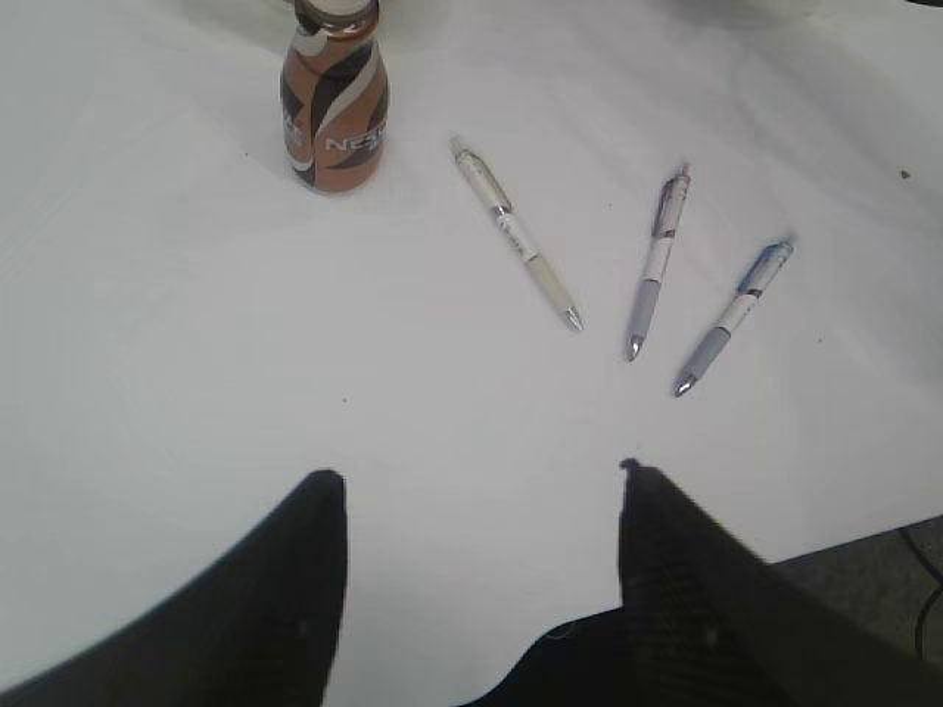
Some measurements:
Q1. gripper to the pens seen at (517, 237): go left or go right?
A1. right

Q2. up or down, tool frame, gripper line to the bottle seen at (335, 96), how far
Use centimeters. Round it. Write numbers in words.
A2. up: five centimetres

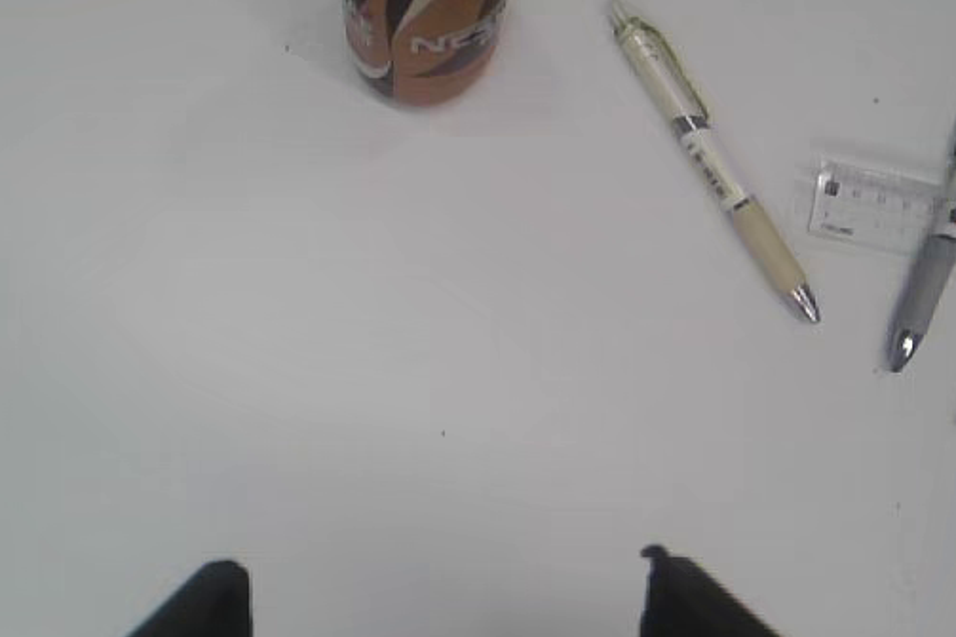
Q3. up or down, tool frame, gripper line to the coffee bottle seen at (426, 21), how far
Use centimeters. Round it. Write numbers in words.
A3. up: seven centimetres

